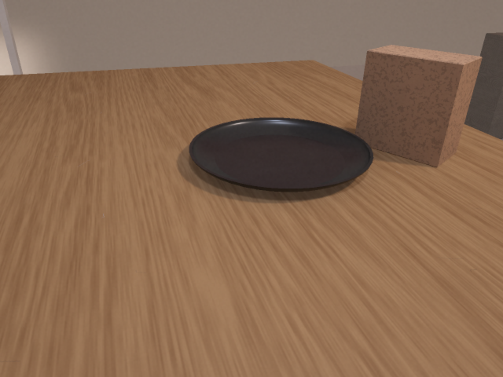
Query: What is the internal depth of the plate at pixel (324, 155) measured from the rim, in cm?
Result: approximately 1.1 centimetres
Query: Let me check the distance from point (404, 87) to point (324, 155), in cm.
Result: approximately 8.6 centimetres
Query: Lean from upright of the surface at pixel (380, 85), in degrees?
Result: approximately 0 degrees
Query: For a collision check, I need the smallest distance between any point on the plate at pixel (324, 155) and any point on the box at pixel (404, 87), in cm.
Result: approximately 0.8 centimetres
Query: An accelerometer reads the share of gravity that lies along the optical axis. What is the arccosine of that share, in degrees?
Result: approximately 62 degrees
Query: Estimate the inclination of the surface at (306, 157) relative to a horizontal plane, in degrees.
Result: approximately 0 degrees
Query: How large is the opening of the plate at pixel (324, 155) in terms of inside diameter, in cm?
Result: approximately 15.0 centimetres
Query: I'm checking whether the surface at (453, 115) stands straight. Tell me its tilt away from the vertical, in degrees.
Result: approximately 1 degree
